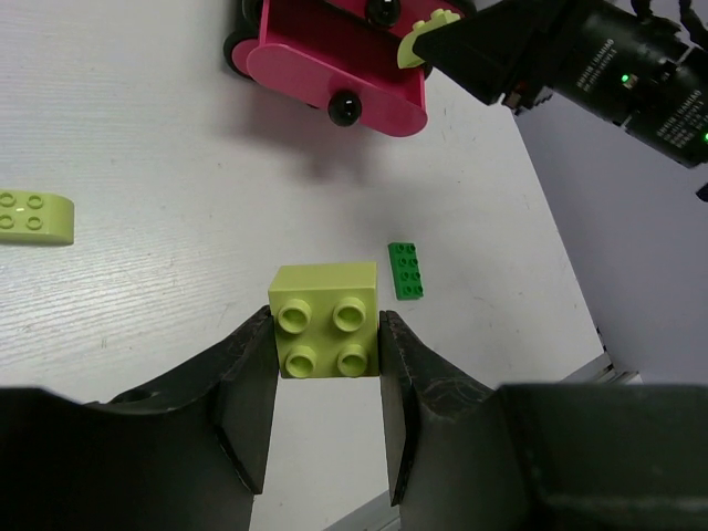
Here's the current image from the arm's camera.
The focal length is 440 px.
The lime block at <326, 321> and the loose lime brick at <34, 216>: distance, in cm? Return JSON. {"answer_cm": 27.9}
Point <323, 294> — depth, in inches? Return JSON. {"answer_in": 5.0}
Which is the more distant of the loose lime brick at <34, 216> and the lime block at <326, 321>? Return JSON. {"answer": "loose lime brick"}
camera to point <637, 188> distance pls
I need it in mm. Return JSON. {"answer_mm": 641}
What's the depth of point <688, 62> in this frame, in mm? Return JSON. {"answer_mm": 248}
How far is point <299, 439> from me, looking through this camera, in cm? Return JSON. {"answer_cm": 38.0}
